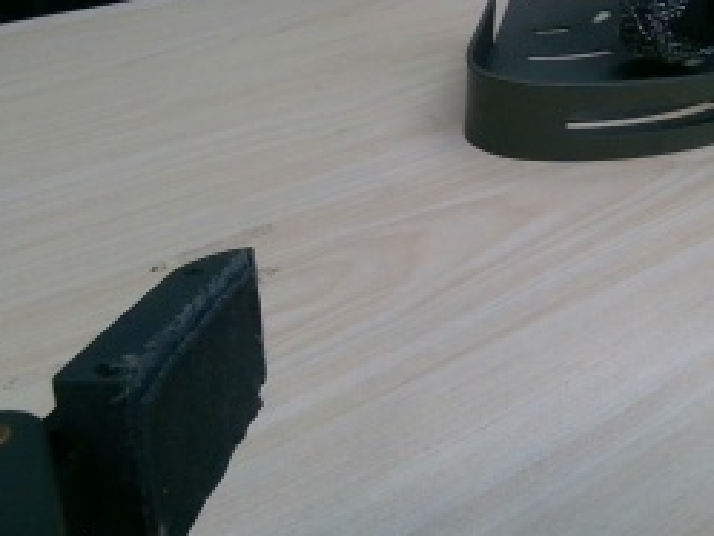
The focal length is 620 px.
What depth does the camera see the point at (529, 276) at? Reply in plain English. Relative to the camera, the point at (529, 276) sits at a depth of 0.239 meters.
How much farther into the scene does the point at (629, 316) lie than the point at (162, 491)? Reply in plain English. The camera's distance to the point at (629, 316) is greater than its distance to the point at (162, 491) by 0.143 meters.
Tell me how far into the scene the point at (443, 408) sits, measured from the camera. Reply in plain English. Seen from the camera, the point at (443, 408) lies at a depth of 0.201 meters.
Compute the norm of the vector from the point at (199, 202) to the point at (443, 408). Reply in plain English. The distance separating the point at (199, 202) and the point at (443, 408) is roughly 0.156 meters.
How much more distant than the point at (202, 534) is the point at (78, 104)? Reply in plain English. Compared with the point at (202, 534), the point at (78, 104) is farther from the lens by 0.190 meters.
Distance from the point at (529, 276) to the point at (202, 534)? Reply in plain English. From the point at (202, 534) to the point at (529, 276) it is 0.142 meters.
